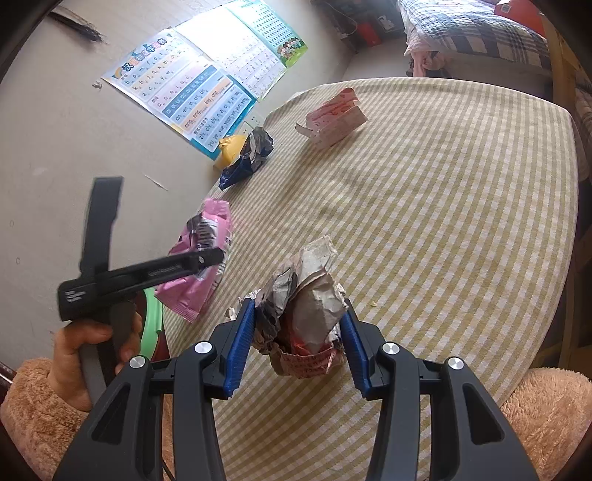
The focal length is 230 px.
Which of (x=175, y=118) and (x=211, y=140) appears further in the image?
(x=211, y=140)

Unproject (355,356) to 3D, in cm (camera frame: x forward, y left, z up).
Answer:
(7.7, -2.2, -4.0)

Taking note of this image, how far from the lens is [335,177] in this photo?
0.23 metres

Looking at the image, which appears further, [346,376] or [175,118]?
[175,118]

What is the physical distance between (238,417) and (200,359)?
0.15m

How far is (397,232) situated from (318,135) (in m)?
0.16

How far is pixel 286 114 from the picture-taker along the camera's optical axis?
0.39 metres

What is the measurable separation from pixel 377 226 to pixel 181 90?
87.2 cm

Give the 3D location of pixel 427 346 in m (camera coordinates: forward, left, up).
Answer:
(0.108, -0.077, -0.057)

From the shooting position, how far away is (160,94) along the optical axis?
0.55 metres

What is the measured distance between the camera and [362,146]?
0.720ft

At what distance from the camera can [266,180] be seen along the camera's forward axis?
31.1cm

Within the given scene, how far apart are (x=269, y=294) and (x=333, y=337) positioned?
0.118 feet

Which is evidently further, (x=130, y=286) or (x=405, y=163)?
(x=405, y=163)

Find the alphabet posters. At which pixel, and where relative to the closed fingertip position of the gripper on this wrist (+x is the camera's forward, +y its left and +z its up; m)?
(192, 93), offset (0.515, 0.394, 0.628)

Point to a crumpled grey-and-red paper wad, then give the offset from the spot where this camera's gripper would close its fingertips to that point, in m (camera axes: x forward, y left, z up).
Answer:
(307, 296), offset (-0.036, -0.003, 0.017)

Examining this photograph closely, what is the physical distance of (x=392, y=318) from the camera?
0.431ft

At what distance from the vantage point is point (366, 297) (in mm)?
150

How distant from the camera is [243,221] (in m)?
0.30
